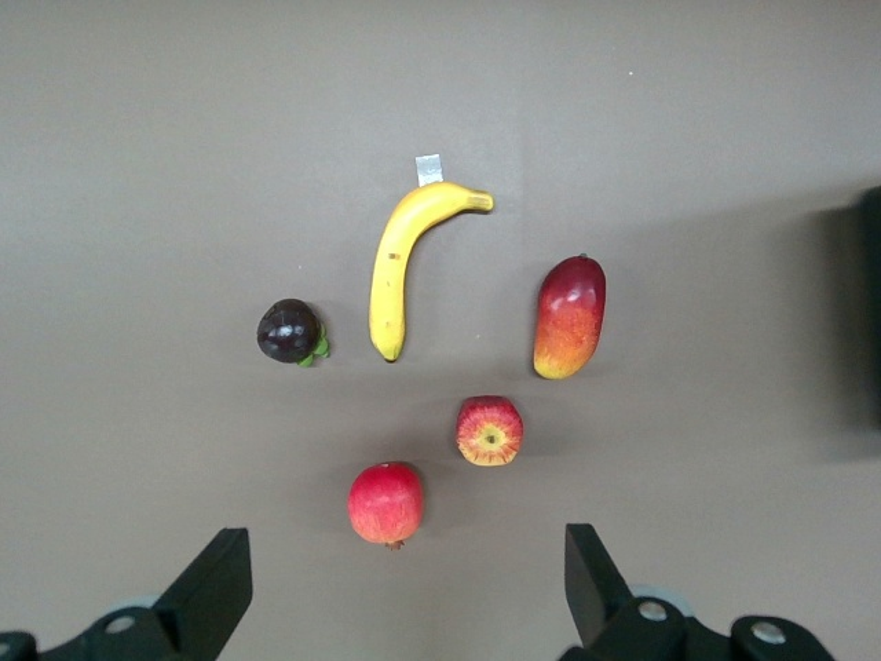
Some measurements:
**Question:** Is the small round red-and-yellow apple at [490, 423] less than 2 cm in width?
**Answer:** nope

**Question:** The banana remains still. In the picture, must the small round red-and-yellow apple travel down or up to get to it?
**Answer:** up

